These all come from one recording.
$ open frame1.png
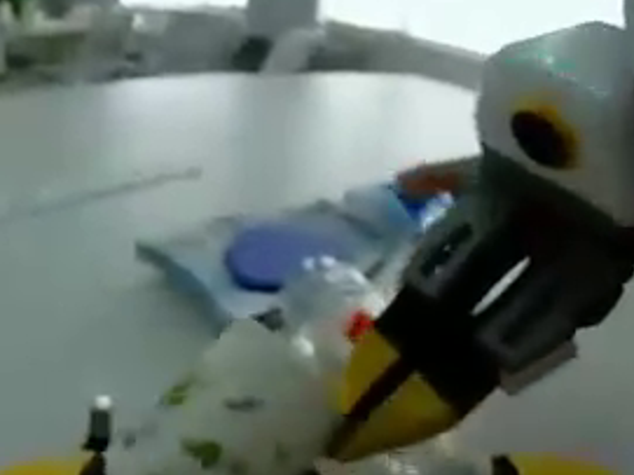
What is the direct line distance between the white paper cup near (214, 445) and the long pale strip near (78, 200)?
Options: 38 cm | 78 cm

38 cm

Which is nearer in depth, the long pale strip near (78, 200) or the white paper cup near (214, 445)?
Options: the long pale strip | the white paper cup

the white paper cup

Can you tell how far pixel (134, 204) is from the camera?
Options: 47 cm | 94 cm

47 cm

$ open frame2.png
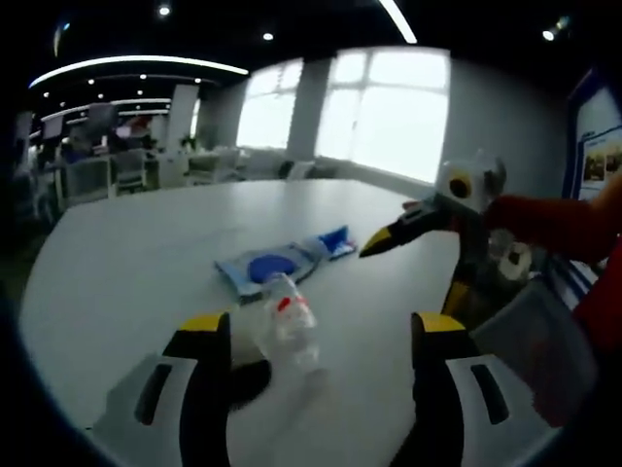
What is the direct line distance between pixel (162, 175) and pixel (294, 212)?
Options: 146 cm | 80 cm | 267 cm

267 cm

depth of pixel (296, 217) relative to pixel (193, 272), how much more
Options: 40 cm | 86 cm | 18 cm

40 cm

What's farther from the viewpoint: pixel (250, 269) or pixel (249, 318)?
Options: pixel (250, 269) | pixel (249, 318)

pixel (250, 269)

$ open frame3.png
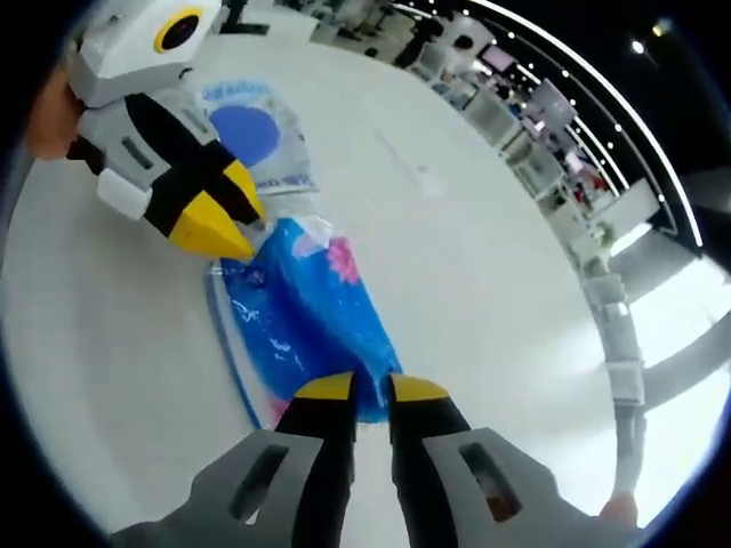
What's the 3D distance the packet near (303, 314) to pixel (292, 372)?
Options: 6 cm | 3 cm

3 cm

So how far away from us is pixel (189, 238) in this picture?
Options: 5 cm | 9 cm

9 cm

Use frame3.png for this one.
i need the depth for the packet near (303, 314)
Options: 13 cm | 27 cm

13 cm

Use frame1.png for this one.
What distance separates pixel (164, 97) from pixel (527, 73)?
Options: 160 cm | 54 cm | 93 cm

93 cm

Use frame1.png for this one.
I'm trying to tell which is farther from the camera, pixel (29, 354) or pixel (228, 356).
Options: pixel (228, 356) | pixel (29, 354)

pixel (29, 354)

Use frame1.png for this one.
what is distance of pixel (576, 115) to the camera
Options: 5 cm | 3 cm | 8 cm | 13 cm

13 cm

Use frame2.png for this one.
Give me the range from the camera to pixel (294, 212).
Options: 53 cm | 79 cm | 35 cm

79 cm

